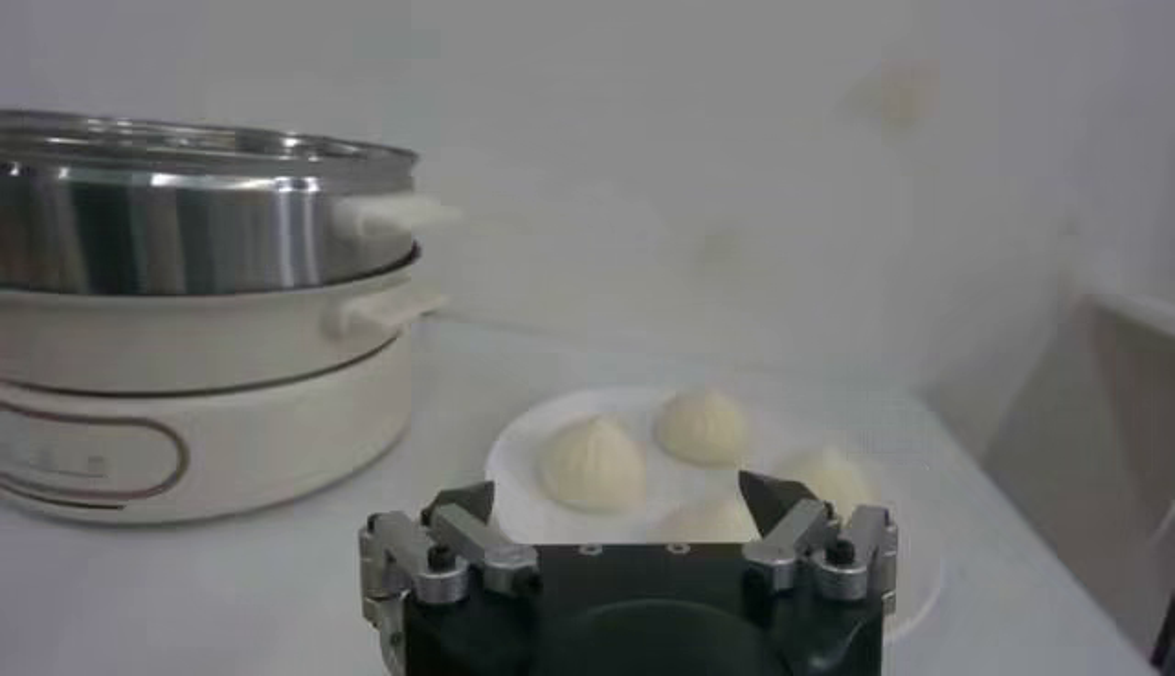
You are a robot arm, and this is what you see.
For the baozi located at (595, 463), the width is 7.9 centimetres.
